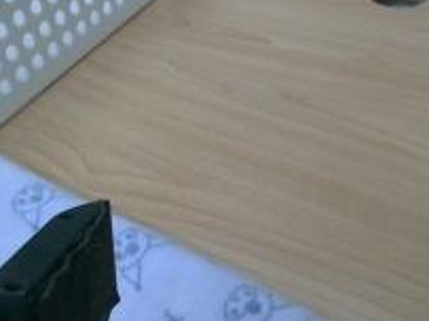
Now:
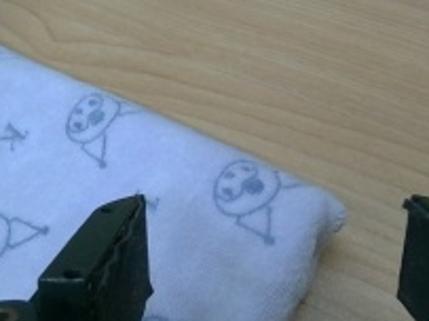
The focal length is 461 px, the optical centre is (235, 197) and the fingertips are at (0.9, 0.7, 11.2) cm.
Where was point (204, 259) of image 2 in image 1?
out of view
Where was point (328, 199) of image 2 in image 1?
[309, 317]
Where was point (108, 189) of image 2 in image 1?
[143, 307]
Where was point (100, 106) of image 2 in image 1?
[135, 239]
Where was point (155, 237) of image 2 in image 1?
out of view
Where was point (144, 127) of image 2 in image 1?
[170, 258]
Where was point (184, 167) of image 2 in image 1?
[202, 292]
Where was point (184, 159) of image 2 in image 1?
[201, 285]
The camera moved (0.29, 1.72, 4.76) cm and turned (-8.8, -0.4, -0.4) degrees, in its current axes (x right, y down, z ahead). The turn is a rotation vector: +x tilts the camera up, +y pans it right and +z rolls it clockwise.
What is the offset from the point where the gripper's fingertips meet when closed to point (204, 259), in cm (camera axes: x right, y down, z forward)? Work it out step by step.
Same point in image 1: out of view, so can't triangulate
Estimated depth ≈ 11.7 cm
Right of the camera = (x − centre x) × depth ÷ focal length = (204 − 235) × 11.7 ÷ 461 = -0.8 cm
Down from the camera = (y − centre y) × depth ÷ focal length = (259 − 197) × 11.7 ÷ 461 = 1.6 cm
From the fingertips = (right, down, depth) − fingertips = (-0.8, 1.6, 11.7) − (0.9, 0.7, 11.2) = (-1.7, 0.9, 0.5) cm
Between the fingers? maybe
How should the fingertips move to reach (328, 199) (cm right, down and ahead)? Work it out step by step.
Same point in image 1: (309, 317)
Lens distortion: small
Without the rotation = (309, 317) rotated by (8.8, 0.4, 0.4) degrees = (310, 244)
Shift in y = 244 − 199 = 45 px
Pixels from centre = 244 − 197 = 47 px
Depth = (focal length × move down − pixels from centre × move ahead) ÷ shift = (461 × 1.72 − 47 × 4.76) ÷ 45 = (792.92 − 223.72) ÷ 45 = 569.2 ÷ 45 = 12.6 cm
Right of the camera = (x − centre x) × depth ÷ focal length = (328 − 235) × 12.6 ÷ 461 = 2.5 cm
Down from the camera = (y − centre y) × depth ÷ focal length = (199 − 197) × 12.6 ÷ 461 = 0.1 cm
From the fingertips = (right, down, depth) − fingertips = (2.5, 0.1, 12.6) − (0.9, 0.7, 11.2) = (1.6, -0.6, 1.4) cm
Between the fingers? maybe
